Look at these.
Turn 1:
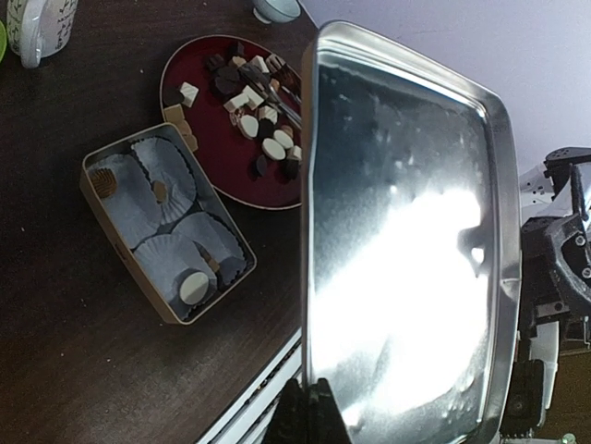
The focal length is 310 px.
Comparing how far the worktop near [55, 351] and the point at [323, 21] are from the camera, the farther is the point at [323, 21].
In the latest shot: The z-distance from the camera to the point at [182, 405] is 28.4 cm.
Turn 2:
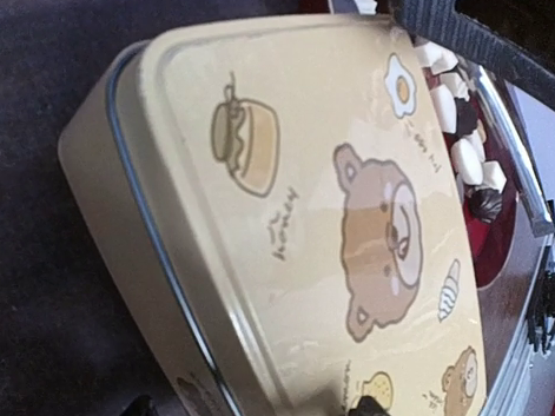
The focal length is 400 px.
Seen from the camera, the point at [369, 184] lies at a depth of 10.7 cm.
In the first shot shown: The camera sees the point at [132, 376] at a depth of 25.9 cm.
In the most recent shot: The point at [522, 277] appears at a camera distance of 42.6 cm.
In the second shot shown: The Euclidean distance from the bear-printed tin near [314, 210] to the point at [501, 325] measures 36.2 cm.
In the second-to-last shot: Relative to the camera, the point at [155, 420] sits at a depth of 25.9 cm.
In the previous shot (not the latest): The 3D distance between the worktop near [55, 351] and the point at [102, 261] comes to 10.5 cm.
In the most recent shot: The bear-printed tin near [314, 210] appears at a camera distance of 9.1 cm.
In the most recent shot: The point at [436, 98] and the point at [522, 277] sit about 30.7 cm from each other.
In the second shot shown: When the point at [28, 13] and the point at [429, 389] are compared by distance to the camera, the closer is the point at [28, 13].
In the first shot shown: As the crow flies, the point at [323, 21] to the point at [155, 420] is 91.7 cm.
